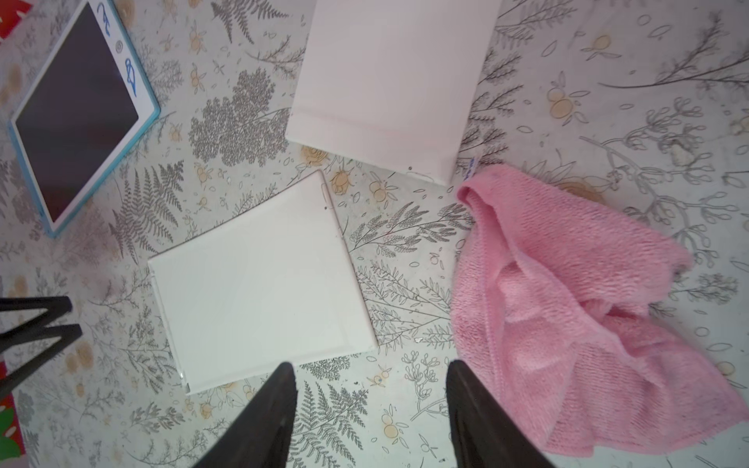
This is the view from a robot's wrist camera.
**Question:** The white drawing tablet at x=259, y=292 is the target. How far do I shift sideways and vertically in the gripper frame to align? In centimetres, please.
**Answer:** The gripper should go 10.6 centimeters left and 7.1 centimeters down.

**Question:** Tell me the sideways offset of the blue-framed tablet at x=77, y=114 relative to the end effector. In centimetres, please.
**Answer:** For the blue-framed tablet at x=77, y=114: 32.5 centimeters left.

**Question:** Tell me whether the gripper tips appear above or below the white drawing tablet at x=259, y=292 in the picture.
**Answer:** In the picture, the gripper tips are below the white drawing tablet at x=259, y=292.

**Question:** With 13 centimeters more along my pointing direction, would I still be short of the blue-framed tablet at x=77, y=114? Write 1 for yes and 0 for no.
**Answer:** 1

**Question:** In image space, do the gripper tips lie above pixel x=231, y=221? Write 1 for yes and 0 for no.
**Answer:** 0.

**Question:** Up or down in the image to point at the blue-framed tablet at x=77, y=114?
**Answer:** Move the hand up.

